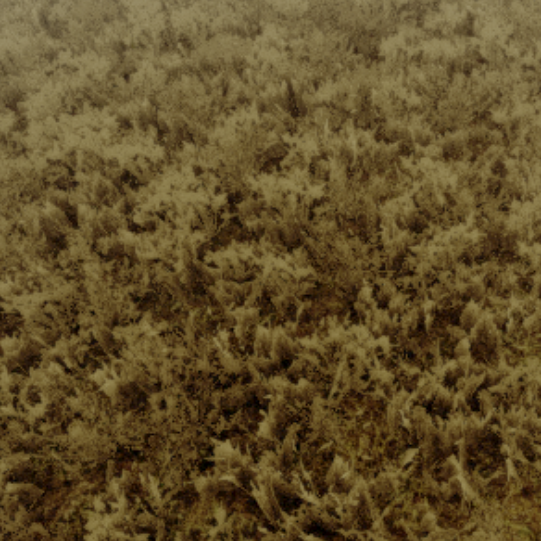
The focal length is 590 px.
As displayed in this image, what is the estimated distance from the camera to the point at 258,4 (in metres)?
7.35

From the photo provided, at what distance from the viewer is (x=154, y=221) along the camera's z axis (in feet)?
18.0

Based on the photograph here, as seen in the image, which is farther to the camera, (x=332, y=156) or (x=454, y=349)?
(x=332, y=156)

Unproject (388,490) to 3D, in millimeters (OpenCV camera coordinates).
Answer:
(714, 1257, 3624)

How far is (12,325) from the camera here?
16.7ft

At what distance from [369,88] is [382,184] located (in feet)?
3.56

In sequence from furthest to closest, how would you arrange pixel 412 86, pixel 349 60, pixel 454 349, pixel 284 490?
pixel 349 60 > pixel 412 86 > pixel 454 349 > pixel 284 490

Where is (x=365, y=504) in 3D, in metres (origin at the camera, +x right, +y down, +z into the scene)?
(0.56, 1.29, 3.50)

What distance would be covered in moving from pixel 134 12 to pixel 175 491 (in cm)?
617

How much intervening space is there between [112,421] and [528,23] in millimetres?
5365

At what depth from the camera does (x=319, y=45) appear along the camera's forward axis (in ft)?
19.5

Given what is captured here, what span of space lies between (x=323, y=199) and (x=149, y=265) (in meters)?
1.55

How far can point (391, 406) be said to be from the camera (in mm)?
3951

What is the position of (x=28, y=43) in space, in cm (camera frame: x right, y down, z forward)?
(-298, -289, 751)

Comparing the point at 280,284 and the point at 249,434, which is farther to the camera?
the point at 280,284

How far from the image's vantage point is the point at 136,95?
20.8 feet

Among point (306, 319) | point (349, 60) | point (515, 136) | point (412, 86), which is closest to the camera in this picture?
point (306, 319)

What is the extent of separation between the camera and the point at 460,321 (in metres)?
4.09

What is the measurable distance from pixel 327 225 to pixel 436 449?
6.43 feet

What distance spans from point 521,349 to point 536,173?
1464 mm

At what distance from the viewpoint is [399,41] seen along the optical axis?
613 centimetres

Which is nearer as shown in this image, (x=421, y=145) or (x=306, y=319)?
(x=306, y=319)

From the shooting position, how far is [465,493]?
3.52 meters
